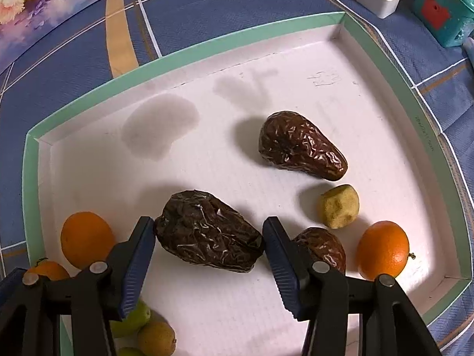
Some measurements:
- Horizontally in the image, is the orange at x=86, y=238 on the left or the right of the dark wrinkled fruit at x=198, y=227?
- left
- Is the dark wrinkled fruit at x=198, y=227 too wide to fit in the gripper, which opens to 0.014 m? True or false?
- true
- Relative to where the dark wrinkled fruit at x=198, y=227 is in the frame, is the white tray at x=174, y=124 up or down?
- up
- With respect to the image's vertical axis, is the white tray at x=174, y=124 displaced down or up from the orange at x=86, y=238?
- up
